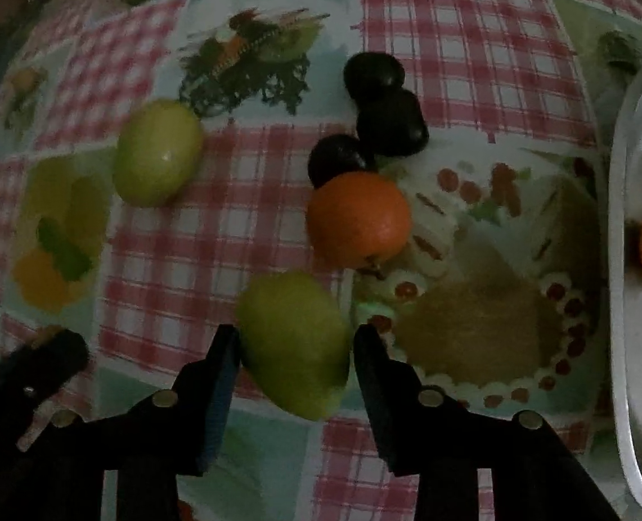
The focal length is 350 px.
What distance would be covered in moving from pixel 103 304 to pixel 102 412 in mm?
61

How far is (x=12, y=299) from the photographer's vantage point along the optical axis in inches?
6.87

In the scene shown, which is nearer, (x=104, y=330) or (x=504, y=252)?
(x=504, y=252)

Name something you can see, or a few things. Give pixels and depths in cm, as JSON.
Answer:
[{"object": "green mango", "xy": [295, 342], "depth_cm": 9.7}]

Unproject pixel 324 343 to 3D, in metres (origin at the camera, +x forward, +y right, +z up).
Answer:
(0.099, 0.001, -0.024)

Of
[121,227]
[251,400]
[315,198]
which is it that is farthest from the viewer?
[121,227]

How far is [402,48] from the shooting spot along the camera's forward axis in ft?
0.48

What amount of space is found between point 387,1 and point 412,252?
0.14 metres

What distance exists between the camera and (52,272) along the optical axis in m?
0.17

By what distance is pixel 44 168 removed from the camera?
18.4 cm

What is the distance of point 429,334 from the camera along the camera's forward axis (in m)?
0.13

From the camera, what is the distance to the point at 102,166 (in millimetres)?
171

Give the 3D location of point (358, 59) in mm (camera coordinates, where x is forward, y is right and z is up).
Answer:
(132, 18, 87)

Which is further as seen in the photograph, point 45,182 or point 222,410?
point 45,182

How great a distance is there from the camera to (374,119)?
0.12 meters

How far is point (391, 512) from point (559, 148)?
0.584 feet

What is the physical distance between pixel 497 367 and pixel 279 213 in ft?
0.37

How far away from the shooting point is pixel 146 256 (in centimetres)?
15.6
